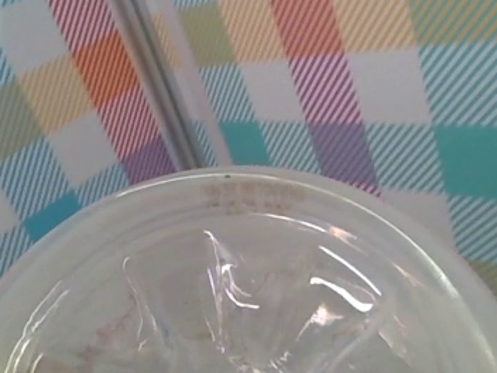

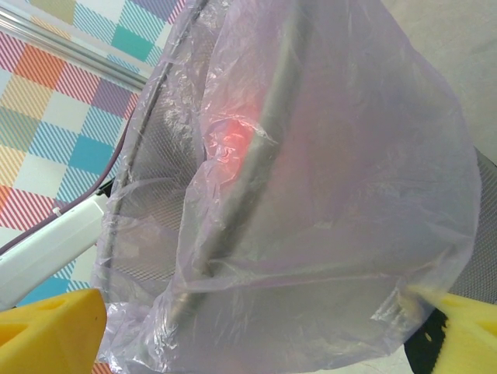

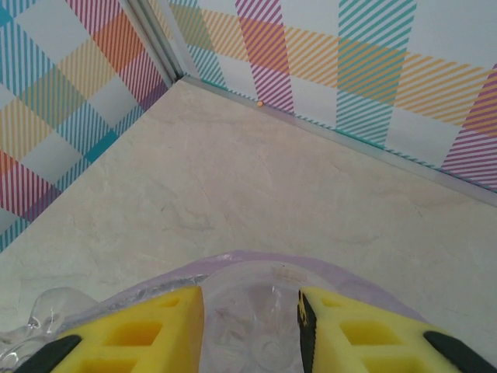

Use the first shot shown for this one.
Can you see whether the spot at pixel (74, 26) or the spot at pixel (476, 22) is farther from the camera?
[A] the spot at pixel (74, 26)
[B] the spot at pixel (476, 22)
[A] the spot at pixel (74, 26)

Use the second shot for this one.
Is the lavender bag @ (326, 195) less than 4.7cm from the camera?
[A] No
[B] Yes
[A] No

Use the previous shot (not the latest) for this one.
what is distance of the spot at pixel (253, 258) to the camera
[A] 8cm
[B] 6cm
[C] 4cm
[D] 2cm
[A] 8cm

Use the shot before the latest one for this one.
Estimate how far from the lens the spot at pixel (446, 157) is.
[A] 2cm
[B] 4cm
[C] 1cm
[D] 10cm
[D] 10cm

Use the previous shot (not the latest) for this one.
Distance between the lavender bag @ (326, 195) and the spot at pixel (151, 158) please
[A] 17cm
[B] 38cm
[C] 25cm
[C] 25cm

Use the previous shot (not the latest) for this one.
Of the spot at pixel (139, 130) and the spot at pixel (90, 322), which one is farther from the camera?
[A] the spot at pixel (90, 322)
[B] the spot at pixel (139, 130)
[B] the spot at pixel (139, 130)

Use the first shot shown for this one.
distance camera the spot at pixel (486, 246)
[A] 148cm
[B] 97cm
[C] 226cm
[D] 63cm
[D] 63cm

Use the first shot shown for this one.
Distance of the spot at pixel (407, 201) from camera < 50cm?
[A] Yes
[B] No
[B] No

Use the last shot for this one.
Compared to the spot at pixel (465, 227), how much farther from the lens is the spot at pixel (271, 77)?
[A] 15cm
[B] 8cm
[A] 15cm

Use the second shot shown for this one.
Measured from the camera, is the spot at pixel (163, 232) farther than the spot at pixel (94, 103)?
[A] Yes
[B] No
[B] No

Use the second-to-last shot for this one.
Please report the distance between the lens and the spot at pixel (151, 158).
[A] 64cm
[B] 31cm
[B] 31cm

